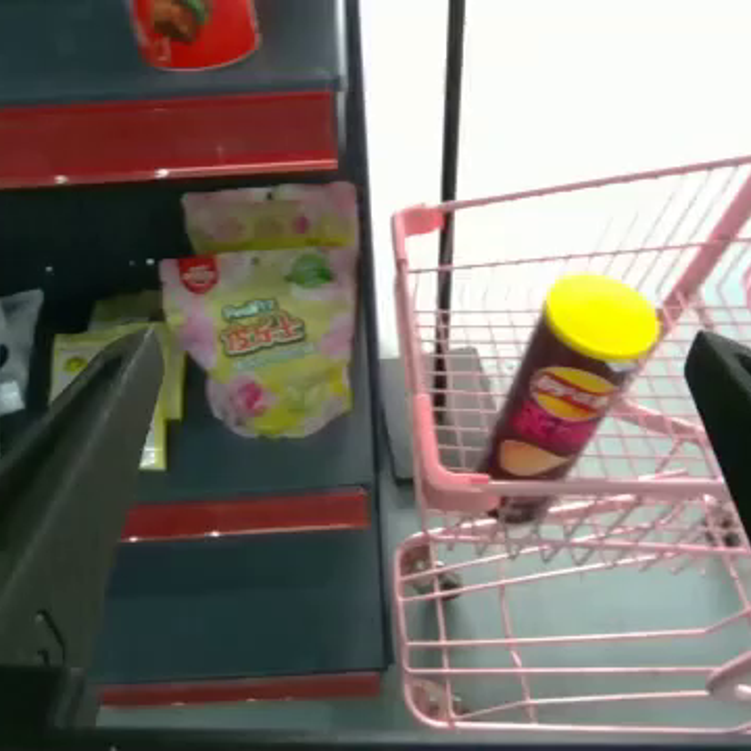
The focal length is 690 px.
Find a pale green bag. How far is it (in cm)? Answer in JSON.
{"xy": [257, 303], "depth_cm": 62.6}
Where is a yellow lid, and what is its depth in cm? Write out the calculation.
Pixel: (603, 318)
Edges: (548, 300), (656, 336)
Span in the image = √((656 − 548)² + (336 − 300)²) = 114 px
Real span ≈ 6.5 cm
Distance = focal length × real span ÷ span in the image = 690 × 6.5 ÷ 114 = 39.3 cm
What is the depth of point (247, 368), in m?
0.655
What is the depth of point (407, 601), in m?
1.008
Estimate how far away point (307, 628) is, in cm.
98.5
